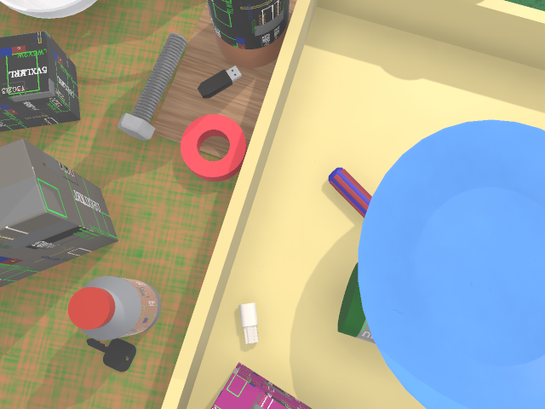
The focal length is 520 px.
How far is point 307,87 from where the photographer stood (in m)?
0.531

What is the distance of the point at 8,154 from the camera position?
355mm

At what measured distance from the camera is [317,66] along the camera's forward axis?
535 mm

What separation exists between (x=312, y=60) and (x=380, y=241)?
0.726ft

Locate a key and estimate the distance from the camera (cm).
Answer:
[115, 353], 48.4 cm

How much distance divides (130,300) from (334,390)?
0.671 ft

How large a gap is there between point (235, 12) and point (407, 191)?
0.206 metres

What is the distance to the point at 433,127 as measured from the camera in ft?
1.712

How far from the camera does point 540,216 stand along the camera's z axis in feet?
1.473

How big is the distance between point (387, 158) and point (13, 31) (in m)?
0.412

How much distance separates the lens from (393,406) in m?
0.473

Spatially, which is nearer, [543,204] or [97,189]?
[543,204]

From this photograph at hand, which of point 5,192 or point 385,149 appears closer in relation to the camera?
point 5,192

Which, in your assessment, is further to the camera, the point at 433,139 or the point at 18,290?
the point at 18,290

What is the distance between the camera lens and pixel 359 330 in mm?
435

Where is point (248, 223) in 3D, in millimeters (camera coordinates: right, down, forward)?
(-24, 19, 505)

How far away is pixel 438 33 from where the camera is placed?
52.7cm

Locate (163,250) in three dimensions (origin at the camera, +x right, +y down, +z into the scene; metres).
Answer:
(-0.105, 0.045, 0.505)
